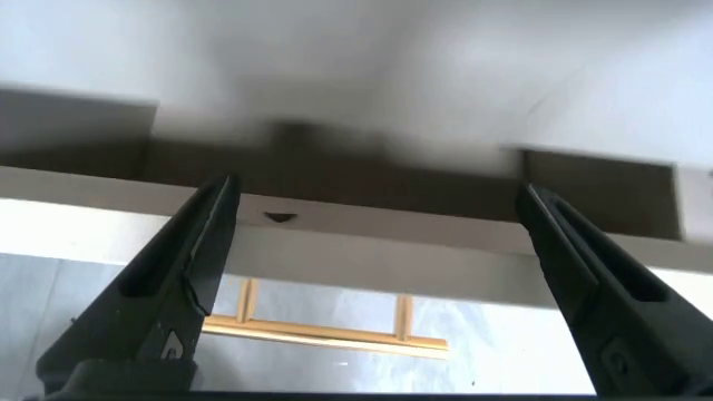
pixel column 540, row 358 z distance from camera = 60.4 cm
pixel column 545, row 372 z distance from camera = 59.9 cm
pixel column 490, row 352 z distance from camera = 60.2 cm
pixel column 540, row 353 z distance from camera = 60.7 cm
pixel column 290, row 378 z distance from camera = 57.4 cm
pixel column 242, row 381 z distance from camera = 56.9 cm
